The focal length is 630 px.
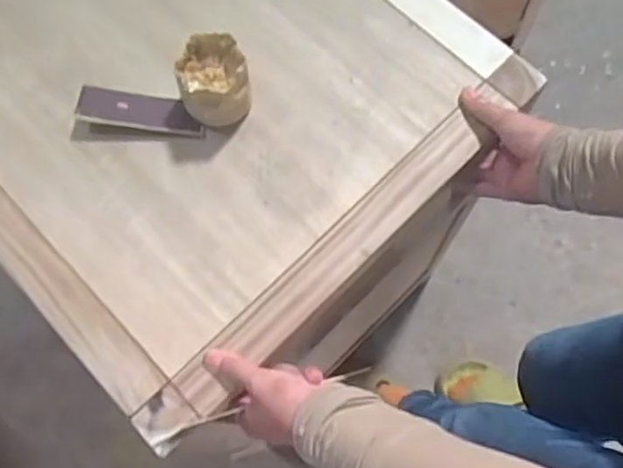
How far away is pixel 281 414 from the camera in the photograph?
438 millimetres

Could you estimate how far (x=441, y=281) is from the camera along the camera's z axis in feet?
4.058

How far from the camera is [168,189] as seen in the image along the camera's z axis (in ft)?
1.747

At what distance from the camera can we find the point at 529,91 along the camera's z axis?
563mm

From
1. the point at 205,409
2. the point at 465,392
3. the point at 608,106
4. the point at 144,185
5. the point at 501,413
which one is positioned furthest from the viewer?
the point at 608,106

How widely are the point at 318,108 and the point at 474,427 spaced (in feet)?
1.243

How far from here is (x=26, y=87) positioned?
1.852 ft

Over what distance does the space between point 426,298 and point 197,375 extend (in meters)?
0.794

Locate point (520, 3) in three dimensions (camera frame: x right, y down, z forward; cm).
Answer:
(39.6, -43.7, 118.1)

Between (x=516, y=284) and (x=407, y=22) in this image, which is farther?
(x=516, y=284)

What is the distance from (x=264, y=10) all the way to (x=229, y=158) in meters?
0.157

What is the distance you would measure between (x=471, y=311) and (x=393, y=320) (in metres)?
0.161

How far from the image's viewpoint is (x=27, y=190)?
1.758 ft

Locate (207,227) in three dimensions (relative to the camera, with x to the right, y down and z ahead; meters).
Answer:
(-0.086, -0.005, 0.521)

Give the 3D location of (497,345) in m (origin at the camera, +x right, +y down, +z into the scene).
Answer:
(0.355, 0.213, 1.200)

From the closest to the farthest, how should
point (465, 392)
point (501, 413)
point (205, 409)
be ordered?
point (205, 409)
point (501, 413)
point (465, 392)

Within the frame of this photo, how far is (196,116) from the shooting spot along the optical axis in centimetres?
53.9

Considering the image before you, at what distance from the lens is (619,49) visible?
1.405 meters

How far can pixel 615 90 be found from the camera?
1.342 m

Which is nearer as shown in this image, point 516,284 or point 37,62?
point 37,62

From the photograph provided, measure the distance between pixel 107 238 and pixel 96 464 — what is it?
2.421 ft

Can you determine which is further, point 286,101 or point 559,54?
point 559,54

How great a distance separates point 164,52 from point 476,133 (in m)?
0.289
